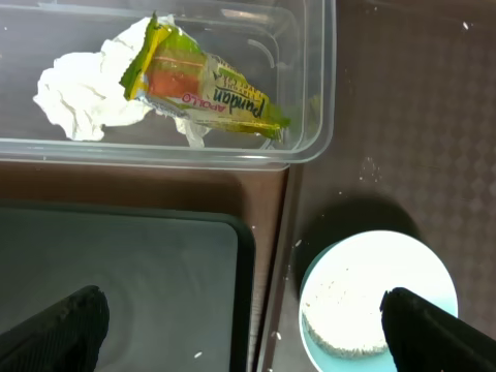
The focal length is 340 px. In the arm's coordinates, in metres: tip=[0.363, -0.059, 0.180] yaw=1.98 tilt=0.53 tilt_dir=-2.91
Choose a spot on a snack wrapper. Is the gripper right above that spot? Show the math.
Snack wrapper: at (178, 78)
Spot straight below the gripper: (219, 240)
Gap right in the picture ≈ -0.032 m
Gap up in the picture ≈ 0.113 m
Picture right, in the arm's axes = (cos(yaw), sin(yaw)) = (cos(1.98), sin(1.98)) = (-0.398, 0.917)
Picture up, in the arm's axes = (-sin(yaw), cos(yaw)) = (-0.917, -0.398)
Move = gap right · picture right + gap up · picture up = -0.032 · (-0.398, 0.917) + 0.113 · (-0.917, -0.398) = (-0.091, -0.074) m
New position = tip + move = (0.363, -0.059) + (-0.091, -0.074) = (0.272, -0.133) m
Length of the move = √((-0.091)² + (-0.074)²) = 0.117 m
Lined up (within 0.02 m)? 0.117 ≥ 0.02, so no
